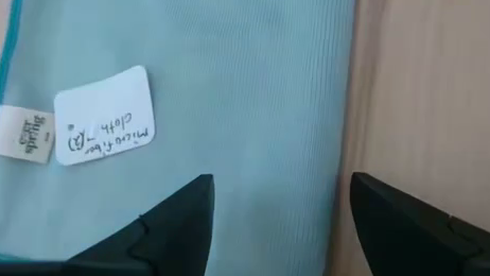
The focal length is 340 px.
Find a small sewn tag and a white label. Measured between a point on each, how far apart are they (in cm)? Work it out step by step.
Small sewn tag: pixel (23, 136), depth ~ 17.7 cm
White label: pixel (104, 128), depth ~ 15.7 cm
Gap across the image ~ 5.1 cm
Depth gap = 17.7 - 15.7 = 2.0 cm
Total distance = sqrt(gap across the image**2 + depth gap**2) = sqrt(5.1**2 + 2.0**2) = 5.5 cm
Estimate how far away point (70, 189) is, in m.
0.157
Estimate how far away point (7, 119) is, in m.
0.184
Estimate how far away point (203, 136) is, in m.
0.137
